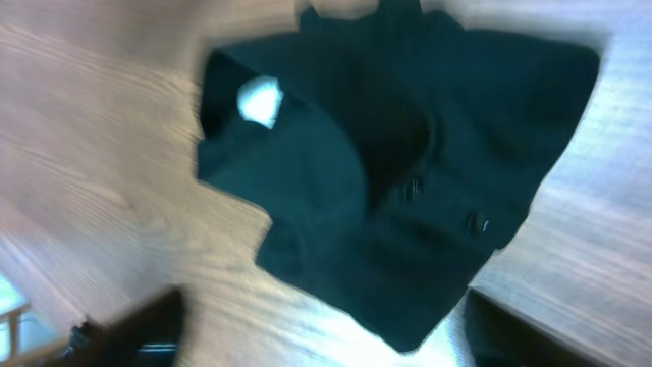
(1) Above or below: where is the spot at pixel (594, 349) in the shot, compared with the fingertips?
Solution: below
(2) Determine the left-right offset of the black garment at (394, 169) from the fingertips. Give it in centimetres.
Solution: 4.9 cm right
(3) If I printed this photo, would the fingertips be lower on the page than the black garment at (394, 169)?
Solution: yes
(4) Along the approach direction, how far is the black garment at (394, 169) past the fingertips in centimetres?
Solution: 14.1 cm
